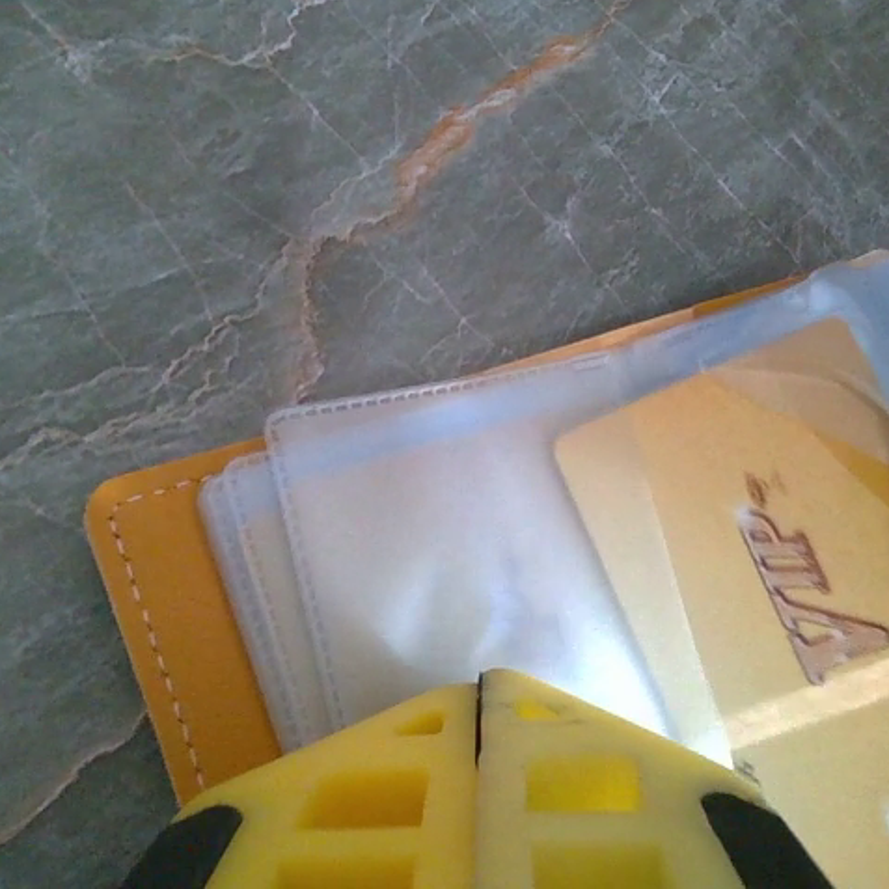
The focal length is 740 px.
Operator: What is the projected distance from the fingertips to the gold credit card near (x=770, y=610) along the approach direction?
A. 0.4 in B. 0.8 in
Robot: B
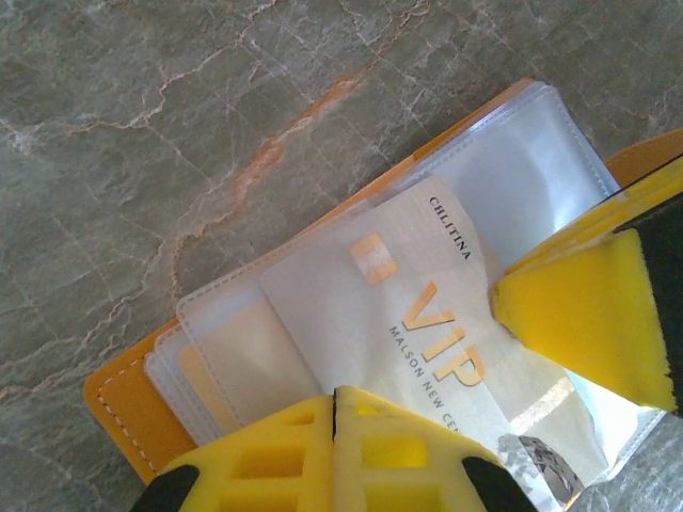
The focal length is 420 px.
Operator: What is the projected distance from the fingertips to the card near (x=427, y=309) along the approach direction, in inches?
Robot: 0.8 in.
